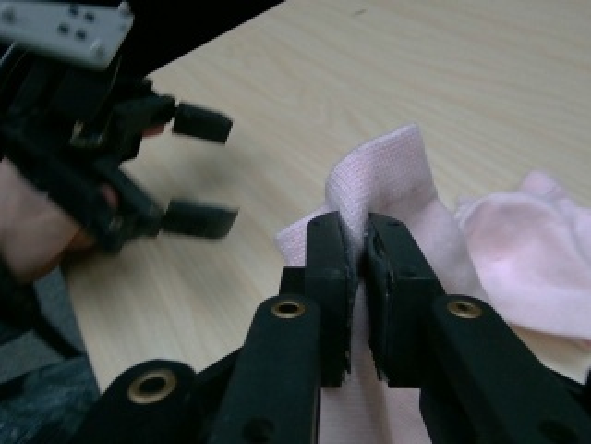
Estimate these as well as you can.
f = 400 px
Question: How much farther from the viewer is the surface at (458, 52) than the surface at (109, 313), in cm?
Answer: 8.6

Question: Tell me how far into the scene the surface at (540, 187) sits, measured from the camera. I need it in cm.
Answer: 22.8

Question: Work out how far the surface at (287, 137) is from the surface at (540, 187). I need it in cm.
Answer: 19.3

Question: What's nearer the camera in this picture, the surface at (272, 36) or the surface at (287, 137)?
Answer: surface at (287, 137)

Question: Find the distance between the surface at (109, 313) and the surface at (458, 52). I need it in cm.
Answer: 35.4

